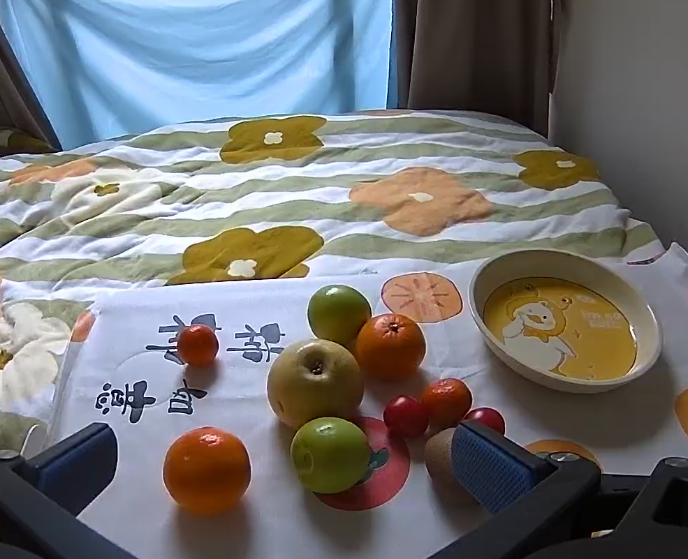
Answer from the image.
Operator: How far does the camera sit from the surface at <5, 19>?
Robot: Maybe 52.3 inches.
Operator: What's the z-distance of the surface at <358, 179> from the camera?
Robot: Depth: 45.3 inches.
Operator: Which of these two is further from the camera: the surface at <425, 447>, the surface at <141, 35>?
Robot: The surface at <141, 35>, I'd say.
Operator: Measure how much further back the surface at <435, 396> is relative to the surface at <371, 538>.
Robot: The gap is 2.8 inches.
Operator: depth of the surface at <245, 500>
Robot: The camera is 13.6 inches from the surface at <245, 500>.
